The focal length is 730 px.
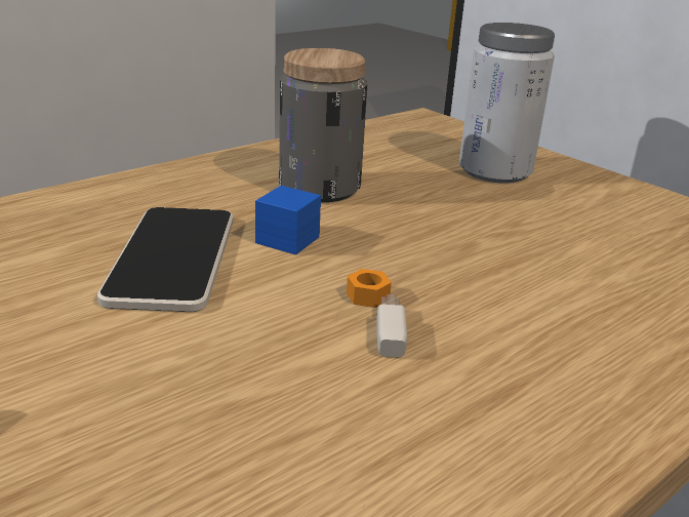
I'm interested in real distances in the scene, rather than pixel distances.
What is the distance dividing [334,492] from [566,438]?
0.13 m

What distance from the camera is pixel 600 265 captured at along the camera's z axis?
1.797 ft

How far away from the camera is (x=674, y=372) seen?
1.409ft

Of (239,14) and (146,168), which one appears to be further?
(239,14)

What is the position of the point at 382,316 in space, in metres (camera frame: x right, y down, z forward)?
(0.023, 0.035, 0.441)

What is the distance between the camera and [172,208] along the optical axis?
1.899ft

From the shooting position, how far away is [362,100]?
59.8cm

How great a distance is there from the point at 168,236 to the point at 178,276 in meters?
0.06

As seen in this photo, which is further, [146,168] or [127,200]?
[146,168]

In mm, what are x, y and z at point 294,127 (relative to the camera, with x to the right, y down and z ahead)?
(-41, -107, 596)

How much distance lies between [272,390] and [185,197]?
0.28m

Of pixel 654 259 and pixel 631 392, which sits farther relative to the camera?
pixel 654 259

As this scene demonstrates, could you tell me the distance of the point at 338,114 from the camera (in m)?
0.59

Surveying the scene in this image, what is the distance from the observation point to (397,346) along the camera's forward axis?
16.65 inches

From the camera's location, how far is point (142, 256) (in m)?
0.51

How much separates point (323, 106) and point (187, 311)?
21.4 cm

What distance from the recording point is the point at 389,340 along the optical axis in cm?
42.1
